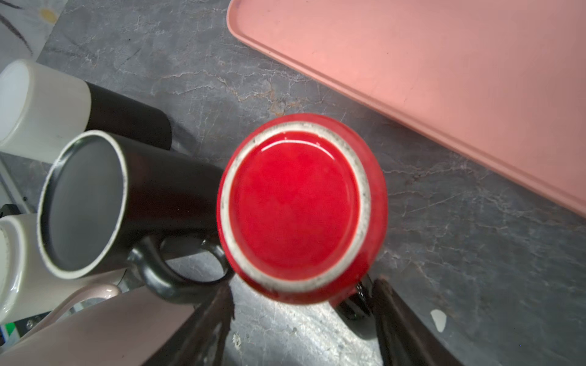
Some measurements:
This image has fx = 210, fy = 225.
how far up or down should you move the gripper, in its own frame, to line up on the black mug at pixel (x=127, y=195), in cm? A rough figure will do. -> Shift 3cm up.
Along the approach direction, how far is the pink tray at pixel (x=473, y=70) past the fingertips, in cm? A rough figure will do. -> Close to 10cm.
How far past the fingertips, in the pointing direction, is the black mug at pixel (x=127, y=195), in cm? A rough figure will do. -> Around 3cm to go.
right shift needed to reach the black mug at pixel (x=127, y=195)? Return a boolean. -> false
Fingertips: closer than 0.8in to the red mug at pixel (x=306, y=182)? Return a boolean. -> false
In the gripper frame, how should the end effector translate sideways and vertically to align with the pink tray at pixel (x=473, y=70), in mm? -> It's 127mm to the right and 84mm up.
